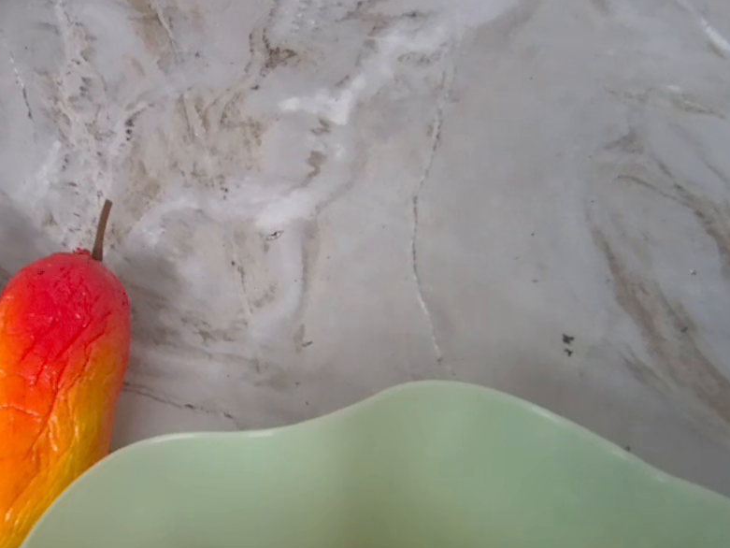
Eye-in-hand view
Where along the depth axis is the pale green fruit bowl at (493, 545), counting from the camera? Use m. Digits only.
0.145
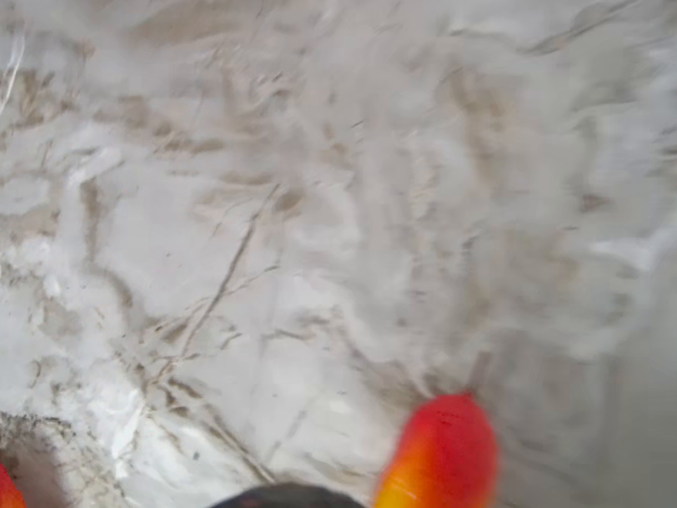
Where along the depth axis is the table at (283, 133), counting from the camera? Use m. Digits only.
0.285
